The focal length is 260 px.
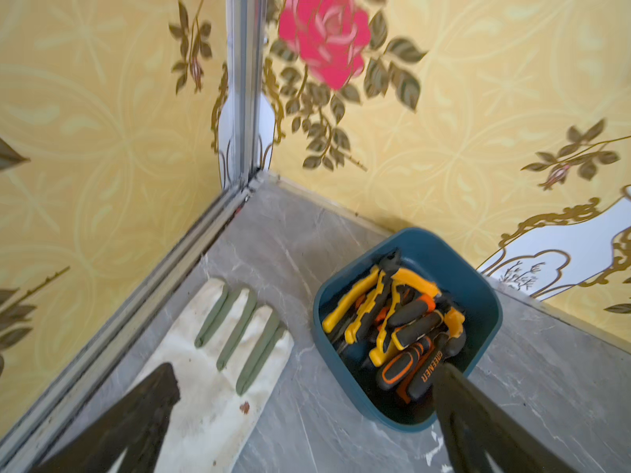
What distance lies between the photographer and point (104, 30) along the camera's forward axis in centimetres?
19.8

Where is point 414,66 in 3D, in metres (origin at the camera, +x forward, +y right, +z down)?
(0.328, 0.122, -0.197)

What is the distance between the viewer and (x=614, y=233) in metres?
0.38

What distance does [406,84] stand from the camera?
34.4 cm

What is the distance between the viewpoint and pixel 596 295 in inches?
17.95

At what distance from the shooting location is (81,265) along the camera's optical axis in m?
0.27

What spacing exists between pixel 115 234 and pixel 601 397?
66.8cm

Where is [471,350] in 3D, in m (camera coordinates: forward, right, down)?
(0.329, 0.184, 0.126)

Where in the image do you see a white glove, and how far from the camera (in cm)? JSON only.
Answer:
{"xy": [215, 369], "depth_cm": 29.3}

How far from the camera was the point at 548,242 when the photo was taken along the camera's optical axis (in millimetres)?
423

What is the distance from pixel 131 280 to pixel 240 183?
0.782ft

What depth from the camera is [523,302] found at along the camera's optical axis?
1.579 ft

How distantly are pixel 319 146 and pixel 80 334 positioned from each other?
0.41m

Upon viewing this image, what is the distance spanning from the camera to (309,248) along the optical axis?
427mm

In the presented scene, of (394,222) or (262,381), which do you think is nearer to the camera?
(262,381)

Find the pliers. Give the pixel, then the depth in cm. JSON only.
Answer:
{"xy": [383, 339], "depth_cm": 29.0}

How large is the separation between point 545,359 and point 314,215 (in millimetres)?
399

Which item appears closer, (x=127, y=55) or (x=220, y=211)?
(x=127, y=55)

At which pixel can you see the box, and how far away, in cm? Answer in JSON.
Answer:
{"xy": [495, 311], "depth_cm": 36.1}

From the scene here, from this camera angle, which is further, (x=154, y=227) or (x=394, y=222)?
(x=394, y=222)
